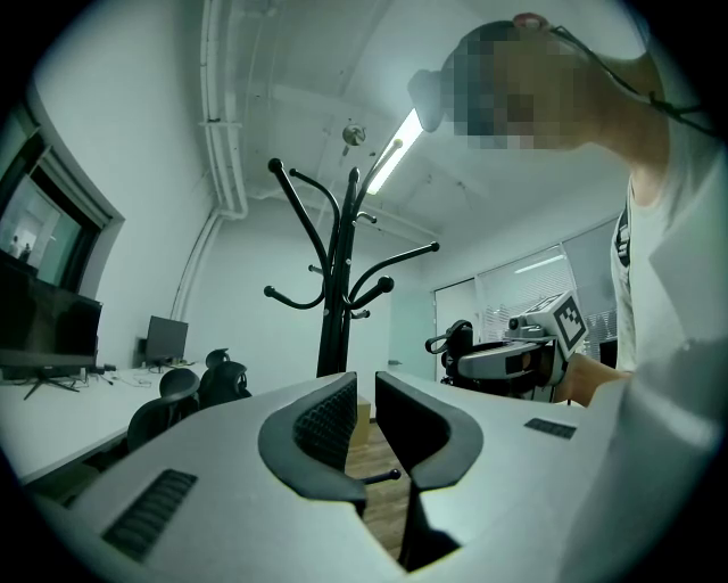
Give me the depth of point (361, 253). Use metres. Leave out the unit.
3.21
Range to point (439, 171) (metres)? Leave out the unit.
2.29
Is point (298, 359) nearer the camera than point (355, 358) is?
Yep.
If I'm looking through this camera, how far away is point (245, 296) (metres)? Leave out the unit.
2.17
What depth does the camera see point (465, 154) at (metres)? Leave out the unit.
1.93
